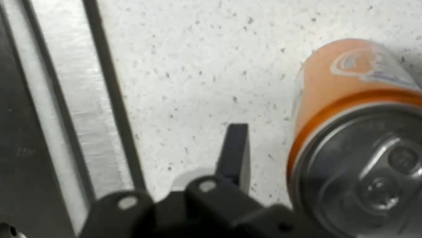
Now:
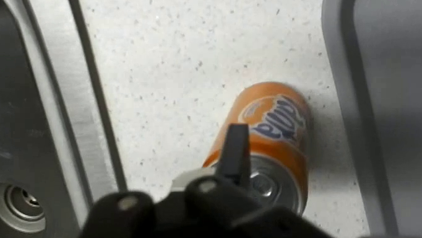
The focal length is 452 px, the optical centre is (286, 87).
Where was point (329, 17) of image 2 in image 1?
out of view
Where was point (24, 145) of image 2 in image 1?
[11, 169]
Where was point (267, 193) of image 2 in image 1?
[413, 176]
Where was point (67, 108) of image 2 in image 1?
[66, 95]
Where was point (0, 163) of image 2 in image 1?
out of view
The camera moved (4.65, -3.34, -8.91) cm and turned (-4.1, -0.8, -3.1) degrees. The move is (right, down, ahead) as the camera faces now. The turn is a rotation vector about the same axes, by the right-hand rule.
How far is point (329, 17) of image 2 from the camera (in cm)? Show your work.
Same point in image 1: out of view, so can't triangulate
Depth ≈ 27.6 cm
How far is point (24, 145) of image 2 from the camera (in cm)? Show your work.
Same point in image 1: (11, 169)
Lens distortion: small
Corrected for the turn = (11, 169) rotated by (4.1, 0.8, 3.1) degrees = (19, 121)
Disparity in y = 121 − 145 = -24 px
Pixels from centre = 121 − 87 = 34 px
Depth = (focal length × move down − pixels from centre × move ahead) / disparity = (452 × (-3.34) − 34 × (-8.91)) / (-24) = (-1509.68 − (-302.94)) / (-24) = -1206.74 / (-24) = 50.3 cm
